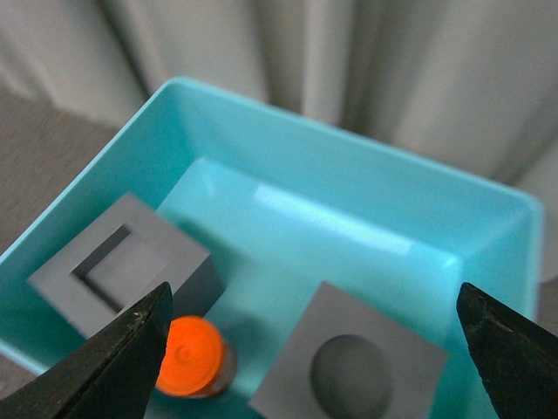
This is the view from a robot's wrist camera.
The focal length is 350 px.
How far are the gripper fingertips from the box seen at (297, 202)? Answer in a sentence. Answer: From the end effector fingertips to the box seen at (297, 202) it is 10.3 inches.
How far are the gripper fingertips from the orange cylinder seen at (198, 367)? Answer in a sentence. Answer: From the end effector fingertips to the orange cylinder seen at (198, 367) it is 5.6 inches.
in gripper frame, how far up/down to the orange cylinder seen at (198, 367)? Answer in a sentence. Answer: The gripper's vertical error to the orange cylinder seen at (198, 367), expressed in its own frame, is 4.5 inches down.
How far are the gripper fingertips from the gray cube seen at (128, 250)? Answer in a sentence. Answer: From the end effector fingertips to the gray cube seen at (128, 250) it is 8.0 inches.
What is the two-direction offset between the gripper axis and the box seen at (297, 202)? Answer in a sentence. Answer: The sideways and vertical offset from the gripper's axis to the box seen at (297, 202) is 0.4 inches right and 4.0 inches down.
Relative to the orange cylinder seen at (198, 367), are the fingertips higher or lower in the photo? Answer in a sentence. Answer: In the photo, the fingertips appear higher than the orange cylinder seen at (198, 367).
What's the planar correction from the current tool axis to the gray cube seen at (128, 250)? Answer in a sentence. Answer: The sideways and vertical offset from the gripper's axis to the gray cube seen at (128, 250) is 4.8 inches left and 3.4 inches down.
